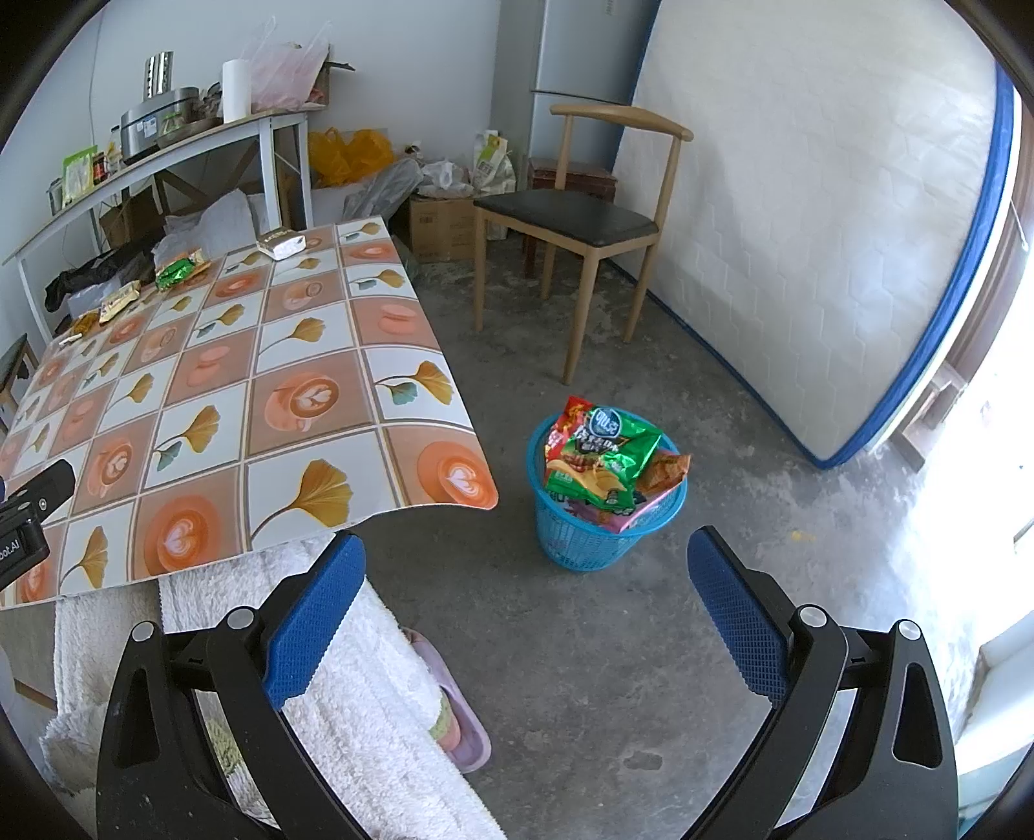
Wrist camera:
1. Could you tell me the width of the green chip bag at (598,447)? A rough figure will do.
15 cm
2. How far from the camera would you say the green chip bag at (598,447) is? A rough figure will do.
59 cm
3. As seen in the photo, which lies farther from the camera: the blue basket or the mattress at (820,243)?
The mattress
